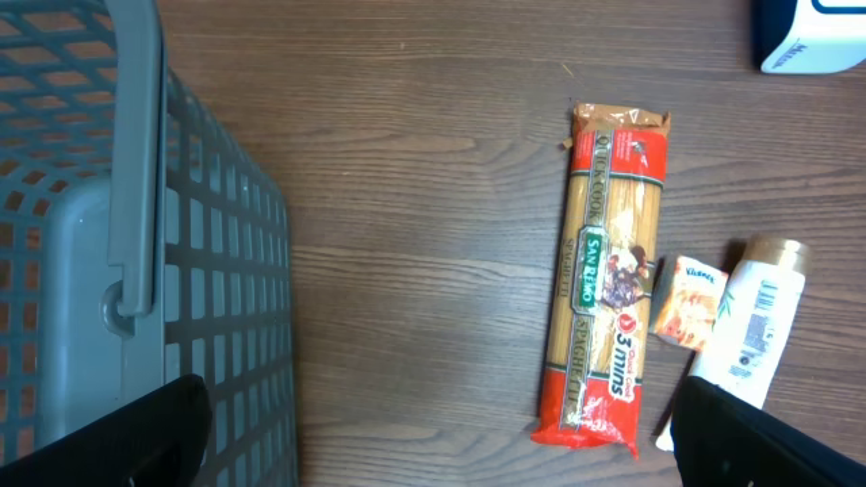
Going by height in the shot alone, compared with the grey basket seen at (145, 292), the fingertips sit lower.
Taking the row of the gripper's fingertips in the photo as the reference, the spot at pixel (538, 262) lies above it.
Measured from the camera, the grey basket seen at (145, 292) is 16.4 cm away.
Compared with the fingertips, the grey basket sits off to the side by 10.9 cm left.
